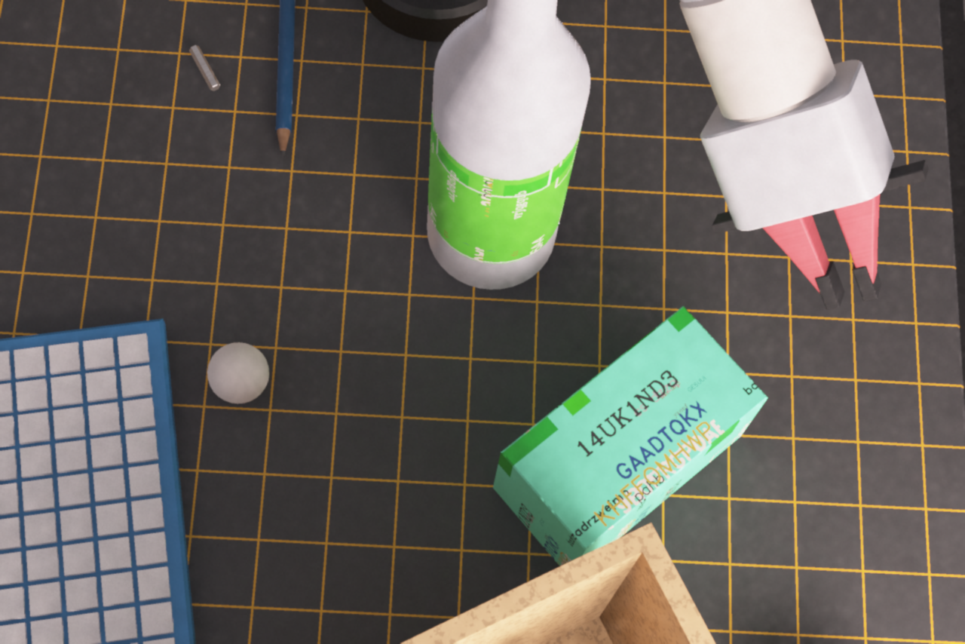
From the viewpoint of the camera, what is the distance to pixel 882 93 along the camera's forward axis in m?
1.01

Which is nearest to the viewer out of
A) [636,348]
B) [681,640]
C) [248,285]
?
[681,640]

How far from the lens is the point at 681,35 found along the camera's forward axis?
3.347 ft

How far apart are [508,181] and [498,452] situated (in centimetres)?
17.8

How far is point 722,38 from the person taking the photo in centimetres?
78.9

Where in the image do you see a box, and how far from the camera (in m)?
(627,439), 0.851 m

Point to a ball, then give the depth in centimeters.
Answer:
[238, 372], 89.6 centimeters

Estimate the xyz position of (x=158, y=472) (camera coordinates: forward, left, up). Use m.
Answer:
(0.892, 0.176, -0.082)

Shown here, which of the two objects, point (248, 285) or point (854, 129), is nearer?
point (854, 129)

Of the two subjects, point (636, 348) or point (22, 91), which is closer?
point (636, 348)

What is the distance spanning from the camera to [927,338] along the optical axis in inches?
37.75

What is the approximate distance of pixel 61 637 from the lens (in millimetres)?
859

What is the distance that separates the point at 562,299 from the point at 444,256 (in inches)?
2.92

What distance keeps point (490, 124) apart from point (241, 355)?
0.712 feet

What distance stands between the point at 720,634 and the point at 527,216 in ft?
0.82

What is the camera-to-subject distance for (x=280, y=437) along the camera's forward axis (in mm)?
919

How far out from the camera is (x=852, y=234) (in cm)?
83.7

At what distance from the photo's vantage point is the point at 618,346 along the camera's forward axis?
37.31 inches

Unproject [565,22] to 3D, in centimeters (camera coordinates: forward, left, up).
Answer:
(102.0, -5.2, 18.6)
